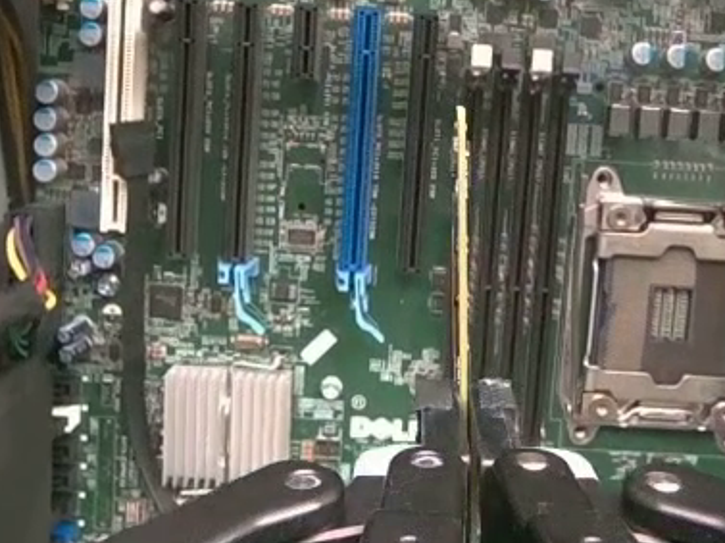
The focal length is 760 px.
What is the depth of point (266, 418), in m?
0.267
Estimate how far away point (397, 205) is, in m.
0.269
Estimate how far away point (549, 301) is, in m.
0.269
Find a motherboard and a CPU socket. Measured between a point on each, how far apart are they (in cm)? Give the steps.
Motherboard: pixel (660, 70), depth ≈ 26.6 cm
CPU socket: pixel (670, 282), depth ≈ 27.0 cm
Difference across the image ≈ 7.5 cm
Depth difference = 27.0 − 26.6 = 0.4 cm
Straight-line distance = √(difference across the image² + depth difference²) = √(7.5² + 0.4²) = 7.5 cm
